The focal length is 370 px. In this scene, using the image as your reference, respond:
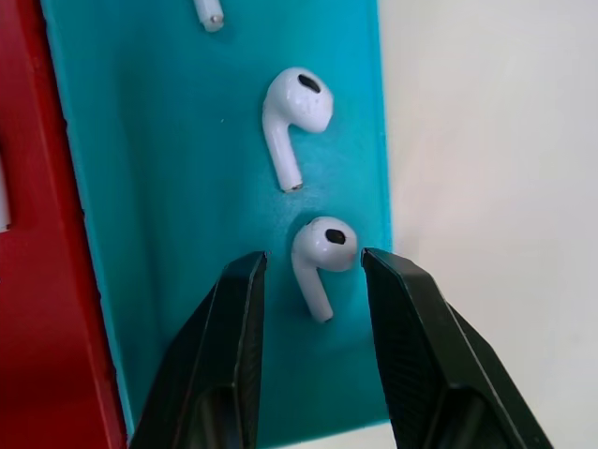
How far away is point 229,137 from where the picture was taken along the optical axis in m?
0.11

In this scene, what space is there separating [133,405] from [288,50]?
10.0cm

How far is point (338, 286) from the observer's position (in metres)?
0.11

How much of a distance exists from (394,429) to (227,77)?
0.10 meters

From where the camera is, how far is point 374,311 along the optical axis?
0.09m

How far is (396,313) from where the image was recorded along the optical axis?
74 mm

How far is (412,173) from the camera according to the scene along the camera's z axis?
0.13 m

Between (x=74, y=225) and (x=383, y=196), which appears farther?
(x=383, y=196)

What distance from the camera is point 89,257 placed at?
0.09 metres

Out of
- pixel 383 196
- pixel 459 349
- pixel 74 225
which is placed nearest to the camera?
pixel 459 349

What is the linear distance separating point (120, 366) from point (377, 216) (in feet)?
0.28

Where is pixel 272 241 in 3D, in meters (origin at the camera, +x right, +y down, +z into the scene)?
(-0.008, 0.005, 0.110)

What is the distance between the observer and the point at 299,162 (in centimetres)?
11.0

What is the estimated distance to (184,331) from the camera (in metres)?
0.07

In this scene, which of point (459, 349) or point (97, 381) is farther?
point (97, 381)

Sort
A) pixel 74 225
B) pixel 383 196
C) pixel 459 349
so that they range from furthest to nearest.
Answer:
pixel 383 196 → pixel 74 225 → pixel 459 349

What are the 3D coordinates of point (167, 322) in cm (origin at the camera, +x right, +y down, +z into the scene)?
(-3.5, 2.6, 9.8)

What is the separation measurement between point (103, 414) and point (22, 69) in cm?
8.2

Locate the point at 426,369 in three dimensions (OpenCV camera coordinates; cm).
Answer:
(2.1, 2.4, 6.1)

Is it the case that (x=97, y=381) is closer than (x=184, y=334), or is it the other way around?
(x=184, y=334)

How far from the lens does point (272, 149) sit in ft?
0.35

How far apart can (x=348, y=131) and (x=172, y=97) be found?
0.170 ft

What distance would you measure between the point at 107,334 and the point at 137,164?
0.145ft
